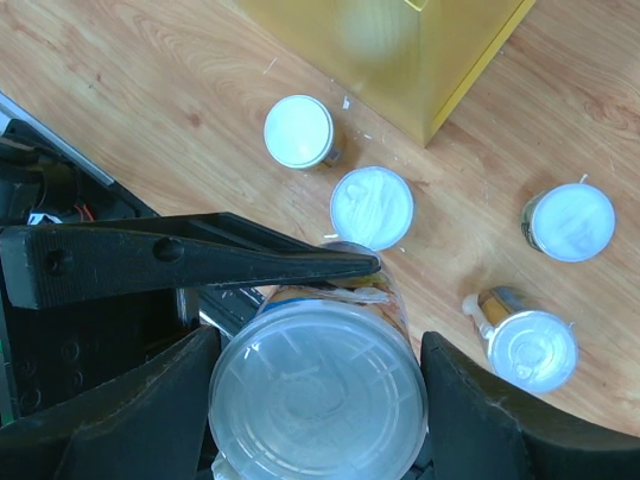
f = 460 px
Please report the distance between the fingertips and the white-lidded can seen at (302, 137). -> 322 millimetres
